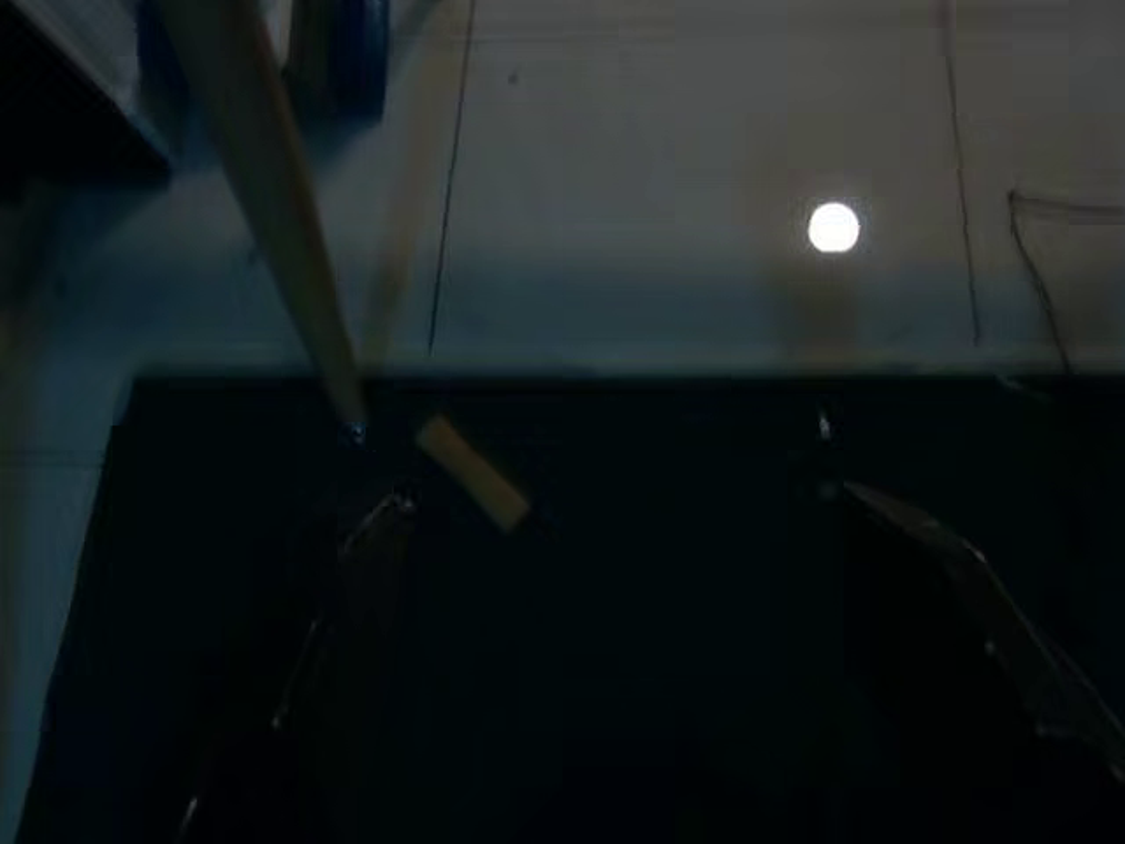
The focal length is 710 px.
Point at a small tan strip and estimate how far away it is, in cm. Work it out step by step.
Position in the image: (470, 470)
Opposite edges: (424, 425), (521, 522)
Apparent span = sqrt((521 - 424)^2 + (522 - 425)^2) = 137 px
Physical span: about 15.3 cm
Distance = focal length * physical span / apparent span = 710 * 15.3 / 137 = 79.3 cm
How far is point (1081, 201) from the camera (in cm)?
78.7
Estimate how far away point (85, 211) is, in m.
0.913
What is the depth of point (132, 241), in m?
0.894
